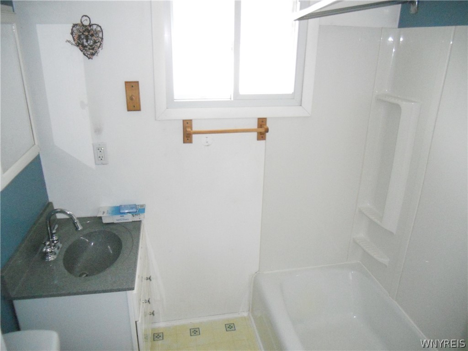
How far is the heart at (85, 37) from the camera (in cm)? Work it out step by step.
Endpoints: (72, 24), (102, 48)
Real size ≈ 17.6 cm
Size in the image = √((102 - 72)² + (48 - 24)²) = 38 px
Focal length ≈ 370 px
Depth = focal length · real size / size in the image = 370 · 17.6 / 38 = 171.4 cm
